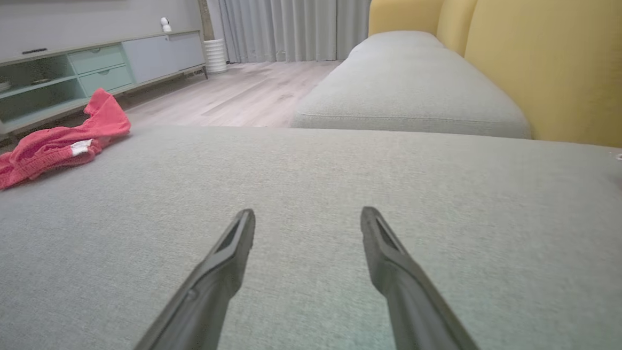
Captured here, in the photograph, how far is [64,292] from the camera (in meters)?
0.19

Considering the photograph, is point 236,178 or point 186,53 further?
point 186,53

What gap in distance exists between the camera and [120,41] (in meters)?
2.07

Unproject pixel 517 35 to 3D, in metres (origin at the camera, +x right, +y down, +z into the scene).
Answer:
(0.594, -0.401, 0.775)

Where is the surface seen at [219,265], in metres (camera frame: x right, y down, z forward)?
(-0.027, 0.027, 0.076)

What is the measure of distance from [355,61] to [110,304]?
1.18 m

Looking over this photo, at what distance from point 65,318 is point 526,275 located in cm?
33.5

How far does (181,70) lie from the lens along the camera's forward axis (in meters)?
2.80

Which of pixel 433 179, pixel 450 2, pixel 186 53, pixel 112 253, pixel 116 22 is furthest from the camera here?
pixel 186 53

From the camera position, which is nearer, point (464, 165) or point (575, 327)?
point (575, 327)

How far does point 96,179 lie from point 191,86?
291.4 centimetres

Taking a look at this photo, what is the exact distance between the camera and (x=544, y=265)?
18.2 cm

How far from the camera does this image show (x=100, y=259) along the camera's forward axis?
218mm

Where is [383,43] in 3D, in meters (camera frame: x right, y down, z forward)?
(0.434, -0.791, 1.650)

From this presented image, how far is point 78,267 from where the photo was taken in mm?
213

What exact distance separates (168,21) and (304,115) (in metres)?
3.13

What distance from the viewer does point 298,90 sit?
238.2 cm

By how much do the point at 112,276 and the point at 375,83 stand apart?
28.64 inches

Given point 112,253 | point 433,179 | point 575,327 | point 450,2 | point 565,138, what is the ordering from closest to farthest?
point 575,327 < point 112,253 < point 433,179 < point 565,138 < point 450,2

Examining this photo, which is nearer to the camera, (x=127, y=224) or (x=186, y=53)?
(x=127, y=224)

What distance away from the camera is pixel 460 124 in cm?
58.0

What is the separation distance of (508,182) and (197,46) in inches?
133.62

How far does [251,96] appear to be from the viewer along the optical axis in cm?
228.7
